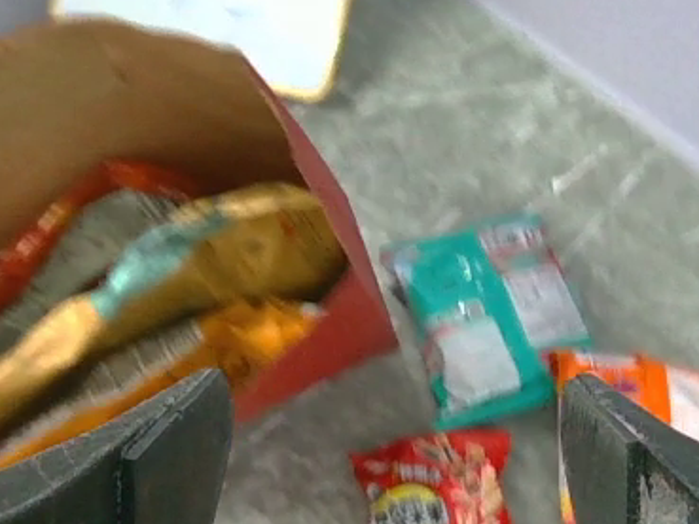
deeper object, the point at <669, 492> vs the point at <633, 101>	The point at <633, 101>
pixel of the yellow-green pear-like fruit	Yellow-green pear-like fruit not found
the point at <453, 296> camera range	549mm
